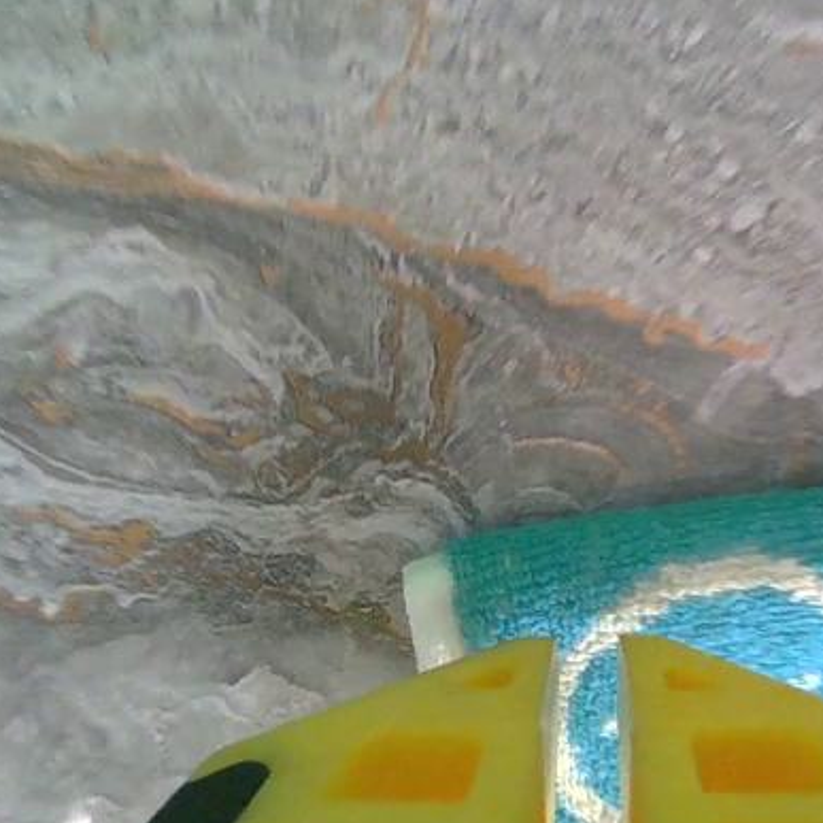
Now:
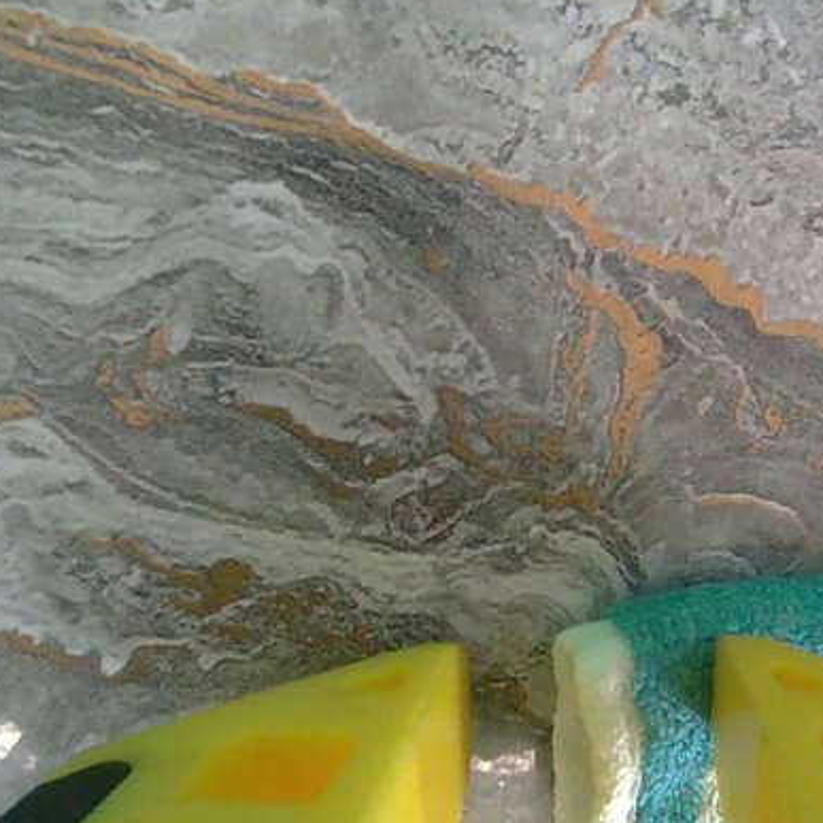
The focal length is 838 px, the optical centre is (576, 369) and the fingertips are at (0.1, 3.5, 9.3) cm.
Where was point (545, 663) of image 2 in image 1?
[401, 590]
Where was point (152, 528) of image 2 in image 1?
[71, 499]
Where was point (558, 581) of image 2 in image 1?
[404, 521]
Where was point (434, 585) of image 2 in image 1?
[301, 530]
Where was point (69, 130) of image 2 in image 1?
out of view
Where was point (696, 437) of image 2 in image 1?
[506, 394]
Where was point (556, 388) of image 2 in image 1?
[380, 364]
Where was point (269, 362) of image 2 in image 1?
[148, 364]
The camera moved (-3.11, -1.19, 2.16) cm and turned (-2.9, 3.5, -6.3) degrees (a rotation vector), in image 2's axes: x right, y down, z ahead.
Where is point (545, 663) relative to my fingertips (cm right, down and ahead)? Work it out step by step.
Match in image 1: (401, 590)
Lens distortion: small
Corrected for the turn = (401, 590) rotated by (2.9, -3.5, 6.3) degrees = (328, 525)
Shift in x = 328 - 545 = -217 px
Pixels from centre = 328 - 576 = -248 px
Depth = (focal length * move right - pixels from centre * move ahead) / shift = (838 * (-3.11) - (-248) * 2.16) / (-217) = (-2606.18 - (-535.68)) / (-217) = -2070.5 / (-217) = 9.5 cm
Right of the camera = (x - centre x) * depth / focal length = (545 - 576) * 9.5 / 838 = -0.4 cm
Down from the camera = (y - centre y) * depth / focal length = (663 - 369) * 9.5 / 838 = 3.3 cm
From the fingertips = (right, down, depth) - fingertips = (-0.4, 3.3, 9.5) - (0.1, 3.5, 9.3) = (-0.5, -0.2, 0.2) cm
If I closed now, would that point be between the fingertips? yes
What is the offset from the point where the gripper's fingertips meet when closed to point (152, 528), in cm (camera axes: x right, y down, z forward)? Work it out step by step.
Match in image 1: (71, 499)
Lens distortion: small
Corrected for the turn = (71, 499) rotated by (2.9, -3.5, 6.3) degrees = (-8, 399)
Shift in x = -8 - 152 = -160 px
Pixels from centre = -8 - 576 = -584 px
Depth = (focal length * move right - pixels from centre * move ahead) / shift = (838 * (-3.11) - (-584) * 2.16) / (-160) = (-2606.18 - (-1261.44)) / (-160) = -1344.74 / (-160) = 8.4 cm
Right of the camera = (x - centre x) * depth / focal length = (152 - 576) * 8.4 / 838 = -4.3 cm
Down from the camera = (y - centre y) * depth / focal length = (528 - 369) * 8.4 / 838 = 1.6 cm
From the fingertips = (right, down, depth) - fingertips = (-4.3, 1.6, 8.4) - (0.1, 3.5, 9.3) = (-4.4, -1.9, -0.9) cm
If I closed now, would that point be between the fingertips? no
